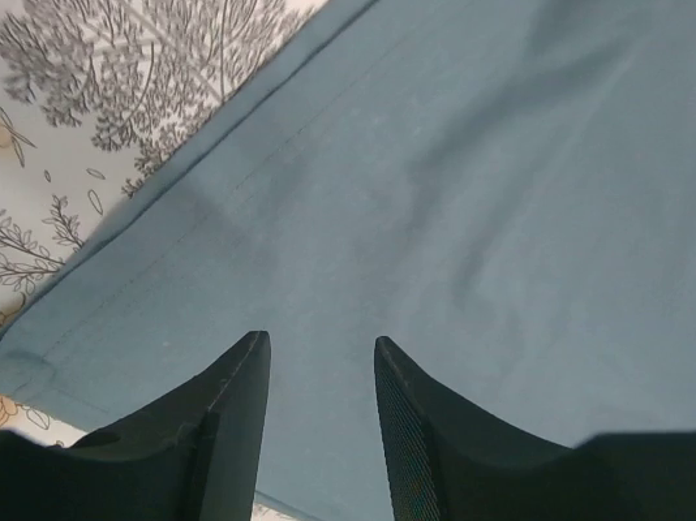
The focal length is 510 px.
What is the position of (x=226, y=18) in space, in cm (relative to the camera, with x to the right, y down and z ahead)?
(-3.9, -7.7, 16.4)

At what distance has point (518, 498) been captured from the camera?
0.046 meters

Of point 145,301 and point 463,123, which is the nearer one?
point 145,301

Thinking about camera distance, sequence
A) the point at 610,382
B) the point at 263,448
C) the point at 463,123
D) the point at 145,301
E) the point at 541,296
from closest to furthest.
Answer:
the point at 145,301 → the point at 463,123 → the point at 263,448 → the point at 541,296 → the point at 610,382

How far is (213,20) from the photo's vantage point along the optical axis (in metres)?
0.162

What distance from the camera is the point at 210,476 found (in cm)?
7.7

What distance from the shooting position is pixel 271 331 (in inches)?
8.78

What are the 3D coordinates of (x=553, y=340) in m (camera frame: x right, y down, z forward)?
(0.125, 0.049, 0.316)

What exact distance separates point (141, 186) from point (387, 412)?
116mm

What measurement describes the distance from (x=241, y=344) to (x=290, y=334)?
0.099 meters

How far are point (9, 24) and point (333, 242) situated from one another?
0.131 metres

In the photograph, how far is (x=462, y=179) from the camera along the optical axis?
23.3 centimetres

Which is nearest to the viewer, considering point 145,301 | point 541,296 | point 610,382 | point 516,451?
point 516,451

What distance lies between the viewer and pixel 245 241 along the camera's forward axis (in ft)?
0.653

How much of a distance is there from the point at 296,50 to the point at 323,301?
104mm

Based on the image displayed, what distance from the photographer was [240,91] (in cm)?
17.5

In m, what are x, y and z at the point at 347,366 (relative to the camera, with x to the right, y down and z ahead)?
(0.000, 0.053, 0.252)

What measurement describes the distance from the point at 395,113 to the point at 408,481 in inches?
6.02

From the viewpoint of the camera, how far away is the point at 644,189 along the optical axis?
0.291 metres

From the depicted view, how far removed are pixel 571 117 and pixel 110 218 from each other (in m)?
0.206

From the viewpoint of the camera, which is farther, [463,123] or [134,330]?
[463,123]

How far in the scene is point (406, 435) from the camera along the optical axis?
0.285 ft

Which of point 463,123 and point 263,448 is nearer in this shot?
point 463,123
